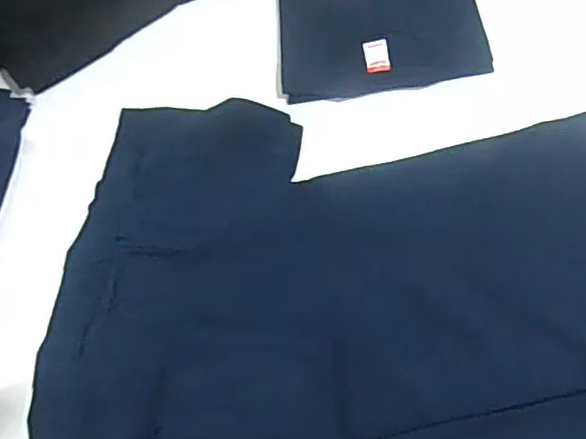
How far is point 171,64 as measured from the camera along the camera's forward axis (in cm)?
85.4

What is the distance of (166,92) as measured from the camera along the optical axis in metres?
0.822

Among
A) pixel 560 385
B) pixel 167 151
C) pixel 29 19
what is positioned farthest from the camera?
pixel 29 19

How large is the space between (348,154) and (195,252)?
0.224 metres

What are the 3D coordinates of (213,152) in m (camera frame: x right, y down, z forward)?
(-0.093, -0.084, 0.732)

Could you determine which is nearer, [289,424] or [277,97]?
[289,424]

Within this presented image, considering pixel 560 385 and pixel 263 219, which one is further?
pixel 263 219

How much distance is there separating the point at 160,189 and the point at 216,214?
76 millimetres

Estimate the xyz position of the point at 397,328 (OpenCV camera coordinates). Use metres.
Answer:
(0.123, 0.127, 0.648)

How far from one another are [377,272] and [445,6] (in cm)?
39.9

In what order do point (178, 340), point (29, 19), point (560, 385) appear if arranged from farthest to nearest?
1. point (29, 19)
2. point (178, 340)
3. point (560, 385)

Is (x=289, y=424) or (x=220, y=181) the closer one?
(x=289, y=424)

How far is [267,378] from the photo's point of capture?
631 millimetres

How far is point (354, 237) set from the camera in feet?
2.266

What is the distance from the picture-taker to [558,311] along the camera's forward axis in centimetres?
60.4

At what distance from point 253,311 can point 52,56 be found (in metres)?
0.495

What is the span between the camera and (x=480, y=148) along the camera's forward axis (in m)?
0.701

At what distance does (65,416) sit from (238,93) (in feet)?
1.428

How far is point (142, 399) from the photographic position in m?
0.628

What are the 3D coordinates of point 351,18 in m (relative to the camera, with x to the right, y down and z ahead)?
(0.087, -0.290, 0.811)

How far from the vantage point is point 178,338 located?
0.652m

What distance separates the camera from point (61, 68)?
2.899ft

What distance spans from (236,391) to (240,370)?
2.2 cm
